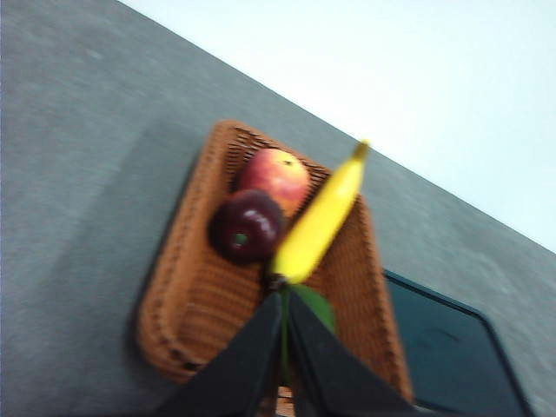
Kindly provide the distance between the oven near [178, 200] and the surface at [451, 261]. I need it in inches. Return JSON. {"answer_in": null}
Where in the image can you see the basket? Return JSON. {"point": [182, 304]}
